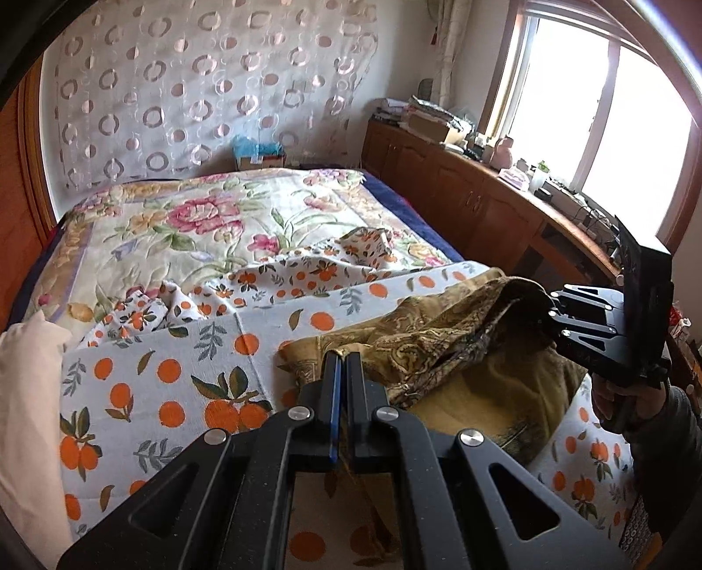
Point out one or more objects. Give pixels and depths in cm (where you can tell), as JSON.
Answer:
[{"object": "floral quilt", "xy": [198, 228], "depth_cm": 72.5}, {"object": "orange-print sheet", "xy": [145, 395], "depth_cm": 14.5}, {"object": "golden-brown paisley cloth", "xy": [439, 338]}, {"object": "cream pillow", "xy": [26, 417]}]

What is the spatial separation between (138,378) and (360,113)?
2.127m

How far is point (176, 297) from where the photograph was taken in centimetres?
44.9

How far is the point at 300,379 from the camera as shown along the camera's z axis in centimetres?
17.6

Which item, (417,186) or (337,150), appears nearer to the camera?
(417,186)

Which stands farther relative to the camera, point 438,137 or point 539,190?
point 438,137

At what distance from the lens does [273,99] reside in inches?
54.44

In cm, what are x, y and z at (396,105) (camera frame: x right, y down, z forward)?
(38.5, -139.3, 160.6)

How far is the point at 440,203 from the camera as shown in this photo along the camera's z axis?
148.5 cm

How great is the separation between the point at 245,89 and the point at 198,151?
50.1cm

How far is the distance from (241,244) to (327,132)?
1.460 meters

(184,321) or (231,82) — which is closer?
(184,321)

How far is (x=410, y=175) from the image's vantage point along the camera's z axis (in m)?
1.626

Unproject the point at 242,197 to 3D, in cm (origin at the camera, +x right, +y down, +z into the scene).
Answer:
(-37.1, -36.0, 90.7)

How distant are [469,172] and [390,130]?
2.376 ft

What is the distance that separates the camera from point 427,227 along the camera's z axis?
102.3 cm

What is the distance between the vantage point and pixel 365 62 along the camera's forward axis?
140.5 cm

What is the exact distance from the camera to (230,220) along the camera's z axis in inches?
30.77
